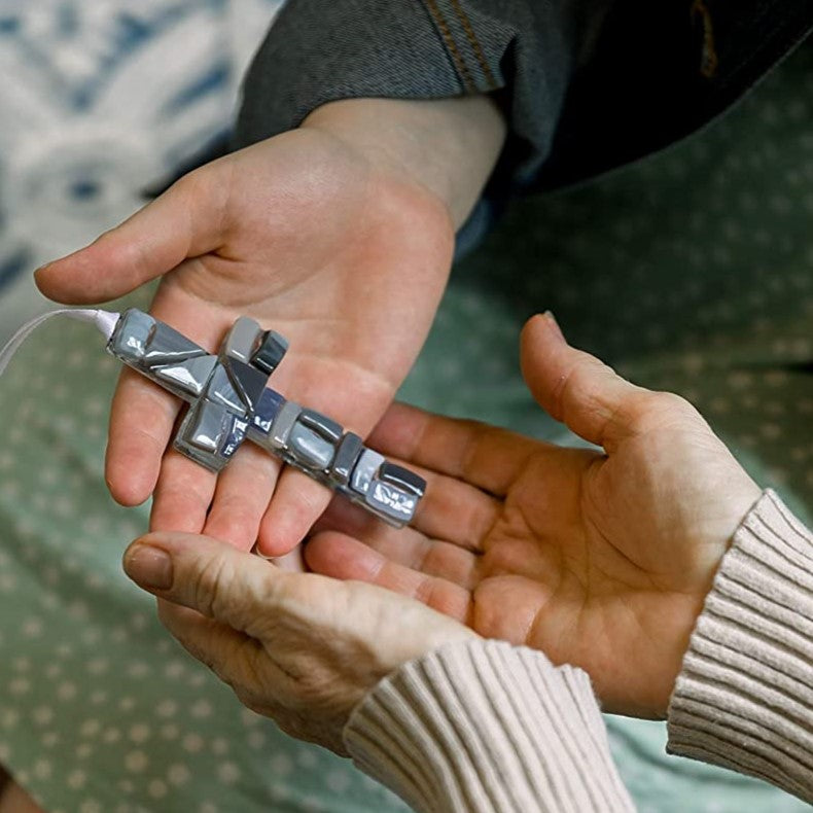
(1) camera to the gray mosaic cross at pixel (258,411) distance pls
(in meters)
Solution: 0.580 m
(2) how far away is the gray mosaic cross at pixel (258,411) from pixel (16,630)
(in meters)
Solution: 0.152 m
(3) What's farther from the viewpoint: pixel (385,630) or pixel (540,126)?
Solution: pixel (540,126)
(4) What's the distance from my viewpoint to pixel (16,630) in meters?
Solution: 0.649 m
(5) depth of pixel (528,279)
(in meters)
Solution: 0.751 m
